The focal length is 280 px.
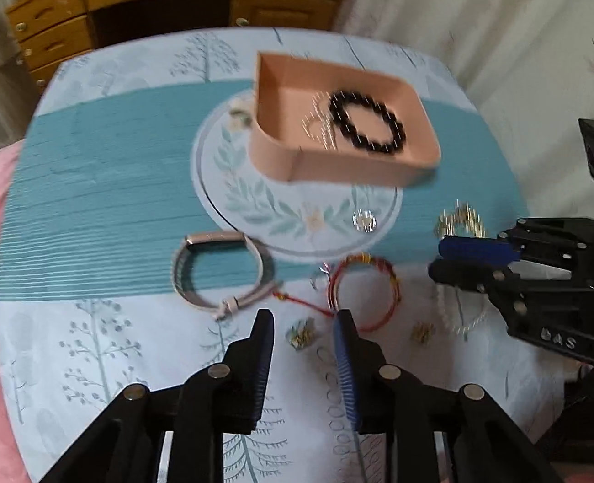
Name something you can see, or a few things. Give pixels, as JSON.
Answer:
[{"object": "pearl bracelet", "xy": [461, 313]}, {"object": "silver ring", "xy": [364, 220]}, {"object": "patterned curtain", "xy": [530, 20]}, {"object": "gold bracelet", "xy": [461, 222]}, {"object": "black bead bracelet", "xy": [368, 126]}, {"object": "thin gold chain", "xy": [317, 123]}]

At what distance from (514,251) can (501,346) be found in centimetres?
16.2

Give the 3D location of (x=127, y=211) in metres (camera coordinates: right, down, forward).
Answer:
(-0.142, -0.026, 0.205)

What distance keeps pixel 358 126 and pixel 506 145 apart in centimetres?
27.2

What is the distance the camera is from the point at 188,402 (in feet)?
0.204

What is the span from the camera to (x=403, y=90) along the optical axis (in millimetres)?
274

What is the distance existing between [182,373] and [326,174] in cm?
19.5

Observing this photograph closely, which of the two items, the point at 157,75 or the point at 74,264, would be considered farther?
the point at 157,75

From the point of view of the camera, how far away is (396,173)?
23.5 centimetres

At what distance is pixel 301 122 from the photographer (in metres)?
0.267

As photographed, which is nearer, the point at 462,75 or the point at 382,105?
the point at 382,105

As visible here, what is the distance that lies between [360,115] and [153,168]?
0.730ft

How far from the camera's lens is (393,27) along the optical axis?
1.656ft

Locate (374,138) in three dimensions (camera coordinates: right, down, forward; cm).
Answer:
(8.3, -11.0, 27.9)

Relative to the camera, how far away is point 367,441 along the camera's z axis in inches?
6.99

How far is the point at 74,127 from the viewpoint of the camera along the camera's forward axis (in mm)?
220

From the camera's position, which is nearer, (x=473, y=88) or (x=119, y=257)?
(x=119, y=257)

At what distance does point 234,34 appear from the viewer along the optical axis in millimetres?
313
